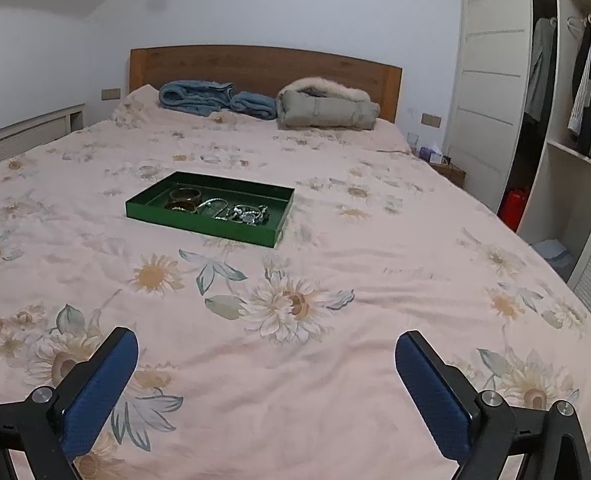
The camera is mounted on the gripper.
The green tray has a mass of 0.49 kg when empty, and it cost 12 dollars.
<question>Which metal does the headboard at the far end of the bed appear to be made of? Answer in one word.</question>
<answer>Wood</answer>
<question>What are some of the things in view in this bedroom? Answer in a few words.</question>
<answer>Bed, headboard, tray, pillow, folded blue fabric, hanging clothes</answer>
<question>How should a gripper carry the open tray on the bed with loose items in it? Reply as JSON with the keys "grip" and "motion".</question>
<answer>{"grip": "hold the rim or sides firmly", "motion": "lift slowly and keep it level so nothing slides out"}</answer>
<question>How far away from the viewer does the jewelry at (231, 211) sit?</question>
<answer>About 23.5 inches.</answer>
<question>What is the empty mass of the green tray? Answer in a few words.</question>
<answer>0.49 kg</answer>
